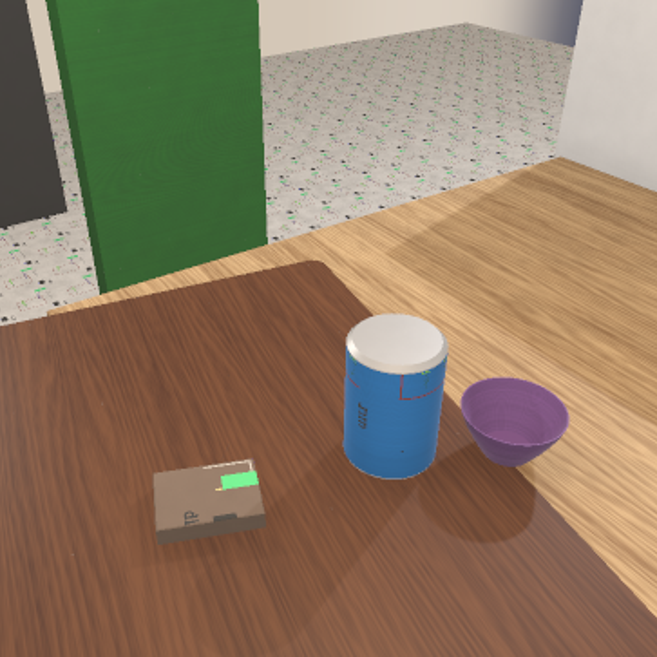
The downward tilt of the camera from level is 34 degrees.
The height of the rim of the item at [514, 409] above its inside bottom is 0.040 m.
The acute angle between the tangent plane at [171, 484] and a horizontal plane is 0 degrees.
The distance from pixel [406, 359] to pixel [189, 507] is 0.188 m.
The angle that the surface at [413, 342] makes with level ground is 0 degrees.
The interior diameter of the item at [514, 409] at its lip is 0.079 m.
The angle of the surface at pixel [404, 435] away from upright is 0 degrees.
